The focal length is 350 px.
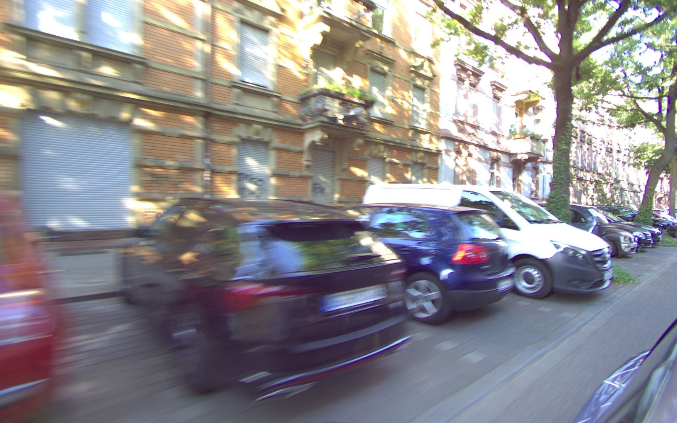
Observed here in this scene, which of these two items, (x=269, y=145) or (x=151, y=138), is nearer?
(x=151, y=138)

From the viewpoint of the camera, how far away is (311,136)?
11741 millimetres

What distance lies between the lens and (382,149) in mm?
14614

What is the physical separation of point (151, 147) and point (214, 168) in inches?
66.4

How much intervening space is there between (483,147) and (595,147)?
78.6ft

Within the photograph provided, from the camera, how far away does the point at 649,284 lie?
707cm

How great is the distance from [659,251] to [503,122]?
11.5m

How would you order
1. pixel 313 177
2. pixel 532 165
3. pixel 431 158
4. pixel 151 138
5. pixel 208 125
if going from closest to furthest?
pixel 151 138 < pixel 208 125 < pixel 313 177 < pixel 431 158 < pixel 532 165

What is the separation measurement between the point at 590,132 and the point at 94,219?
41.0 metres

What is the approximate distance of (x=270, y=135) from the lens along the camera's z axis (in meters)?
11.1

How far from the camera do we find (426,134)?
54.5 ft

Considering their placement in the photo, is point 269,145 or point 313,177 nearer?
point 269,145

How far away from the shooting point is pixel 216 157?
10.0m

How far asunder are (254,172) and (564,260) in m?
8.47

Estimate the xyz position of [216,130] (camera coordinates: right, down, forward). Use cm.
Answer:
(-335, -212, 1002)

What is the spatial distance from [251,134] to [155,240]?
7410 millimetres

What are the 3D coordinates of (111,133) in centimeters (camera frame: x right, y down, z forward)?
(-536, -172, 841)

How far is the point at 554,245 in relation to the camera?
221 inches

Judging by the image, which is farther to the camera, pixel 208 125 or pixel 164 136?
pixel 208 125

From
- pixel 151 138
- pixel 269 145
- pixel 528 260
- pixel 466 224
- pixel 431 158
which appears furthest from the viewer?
pixel 431 158

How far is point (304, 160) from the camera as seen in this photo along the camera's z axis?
12.0 metres

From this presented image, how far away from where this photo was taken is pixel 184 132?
9261 mm

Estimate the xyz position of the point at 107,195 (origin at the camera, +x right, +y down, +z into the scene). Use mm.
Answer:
(-5431, -282, 8385)
